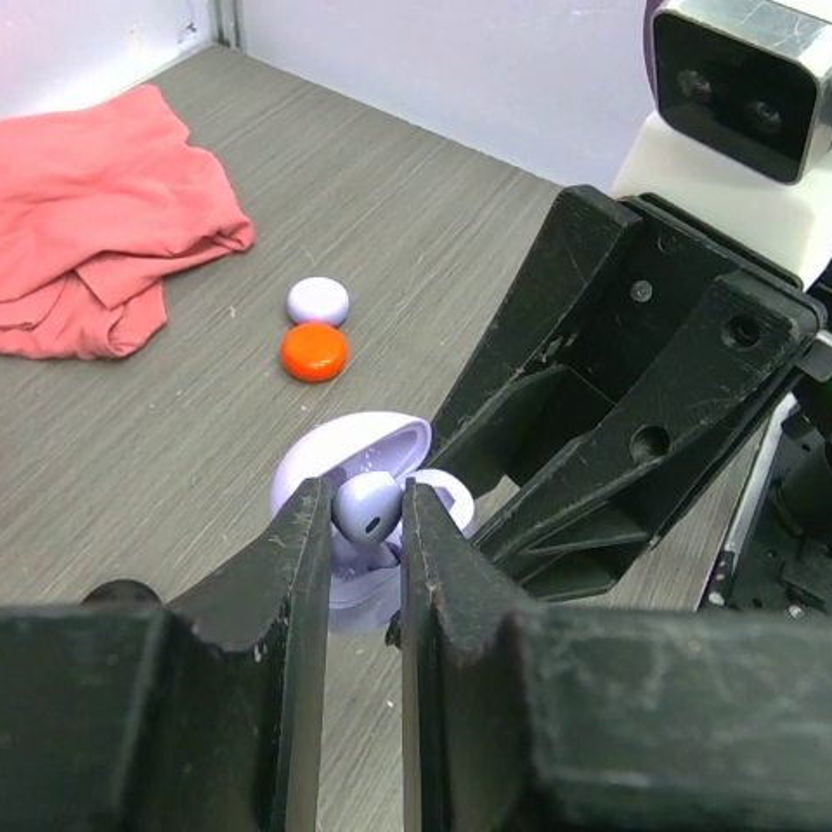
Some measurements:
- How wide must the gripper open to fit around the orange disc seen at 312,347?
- approx. 0.048 m
